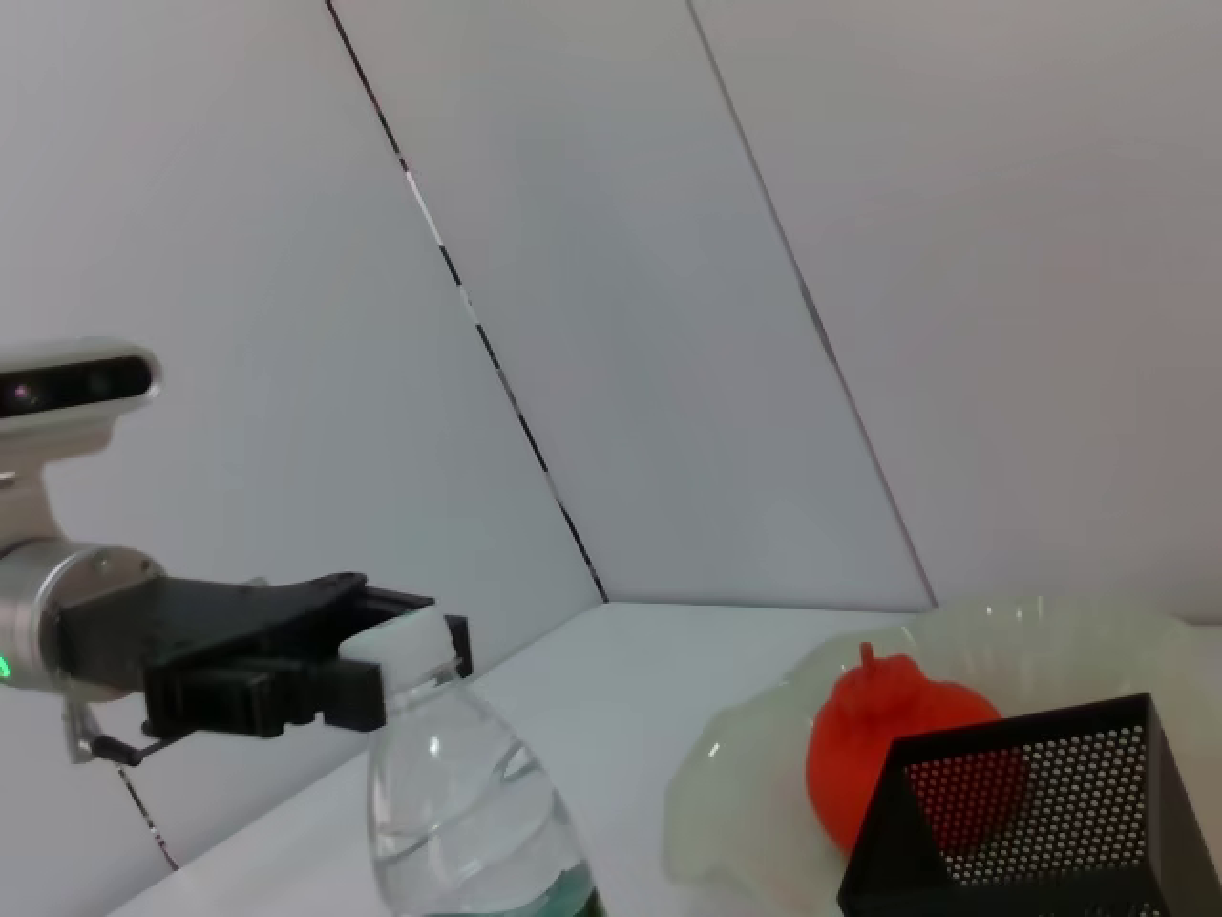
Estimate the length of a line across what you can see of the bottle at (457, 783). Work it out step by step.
Actual size ≈ 5.3 cm
Opposite edges: (369, 818), (531, 755)
Apparent size = √((531 − 369)² + (818 − 755)²) = 174 px
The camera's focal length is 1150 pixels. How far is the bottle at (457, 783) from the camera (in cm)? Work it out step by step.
Depth = focal length × actual size / apparent size = 1150 × 5.3 / 174 = 35.0 cm
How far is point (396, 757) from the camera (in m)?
0.35
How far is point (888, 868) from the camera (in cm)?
30.6
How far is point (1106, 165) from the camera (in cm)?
48.9
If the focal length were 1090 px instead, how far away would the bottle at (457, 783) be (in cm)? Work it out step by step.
Depth = focal length × actual size / apparent size = 1090 × 5.3 / 174 = 33.2 cm
